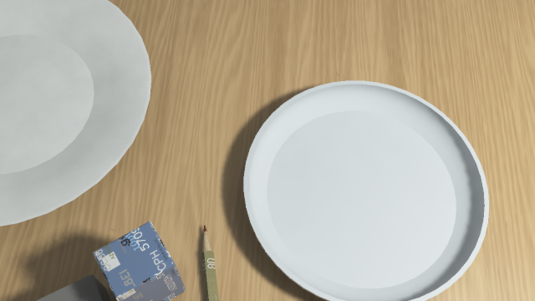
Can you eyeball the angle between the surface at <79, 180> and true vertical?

68°

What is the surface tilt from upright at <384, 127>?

90°

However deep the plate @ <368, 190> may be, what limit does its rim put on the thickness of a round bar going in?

16.5 centimetres

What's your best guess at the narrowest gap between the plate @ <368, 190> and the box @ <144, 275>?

5.6 centimetres

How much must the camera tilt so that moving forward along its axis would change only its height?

26°

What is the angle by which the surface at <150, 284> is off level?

90°

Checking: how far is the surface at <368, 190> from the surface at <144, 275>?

17.7 centimetres

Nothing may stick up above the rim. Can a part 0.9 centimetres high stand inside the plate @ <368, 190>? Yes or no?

yes

